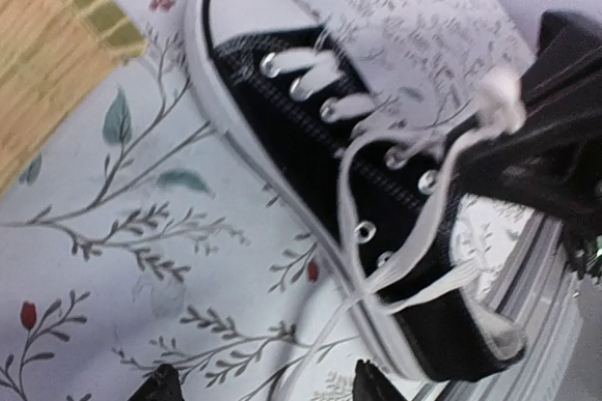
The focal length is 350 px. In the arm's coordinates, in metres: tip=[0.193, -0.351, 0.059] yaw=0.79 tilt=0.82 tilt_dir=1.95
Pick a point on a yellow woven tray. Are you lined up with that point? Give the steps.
Yellow woven tray: at (31, 31)
Spot straight below the gripper: (217, 355)
Gap right in the picture: about -0.103 m
Gap up in the picture: about 0.135 m
Picture right, in the arm's axes = (cos(yaw), sin(yaw)) = (cos(0.79), sin(0.79)) = (0.704, 0.710)
Picture up, in the arm's axes = (-sin(yaw), cos(yaw)) = (-0.710, 0.704)
Move = gap right * picture right + gap up * picture up = -0.103 * (0.704, 0.710) + 0.135 * (-0.710, 0.704) = (-0.168, 0.022) m
New position = tip + move = (0.193, -0.351) + (-0.168, 0.022) = (0.025, -0.329) m
Length of the move = sqrt((-0.168)^2 + 0.022^2) = 0.169 m
Lined up (within 0.02 m)? 0.169 >= 0.02, so no
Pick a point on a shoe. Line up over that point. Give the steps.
Shoe: at (284, 93)
Spot straight below the gripper: (217, 355)
Gap right in the picture: about 0.017 m
Gap up in the picture: about 0.111 m
Picture right, in the arm's axes = (cos(yaw), sin(yaw)) = (cos(0.79), sin(0.79)) = (0.704, 0.710)
Picture up, in the arm's axes = (-sin(yaw), cos(yaw)) = (-0.710, 0.704)
Move = gap right * picture right + gap up * picture up = 0.017 * (0.704, 0.710) + 0.111 * (-0.710, 0.704) = (-0.067, 0.090) m
New position = tip + move = (0.193, -0.351) + (-0.067, 0.090) = (0.126, -0.261) m
Length of the move = sqrt((-0.067)^2 + 0.090^2) = 0.112 m
Already lined up (within 0.02 m)? 0.112 >= 0.02, so no
